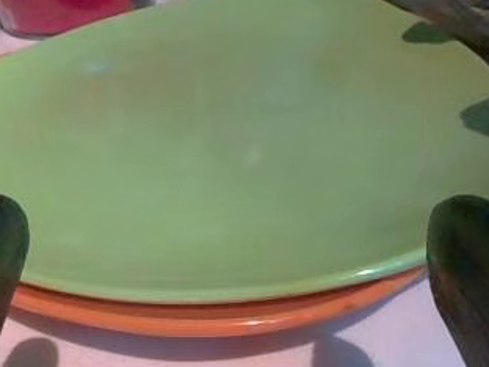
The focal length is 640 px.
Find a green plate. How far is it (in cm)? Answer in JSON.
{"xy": [254, 141], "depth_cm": 22.9}
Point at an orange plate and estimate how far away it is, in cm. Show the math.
Location: (240, 319)
Edge pixels: (38, 314), (380, 300)
Apparent span = sqrt((380 - 38)^2 + (314 - 300)^2) = 342 px
True span: about 8.0 cm
Distance = focal length * true span / apparent span = 640 * 8.0 / 342 = 15.0 cm
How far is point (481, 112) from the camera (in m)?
0.197
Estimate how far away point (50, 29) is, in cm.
37.8
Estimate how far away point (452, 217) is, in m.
0.093
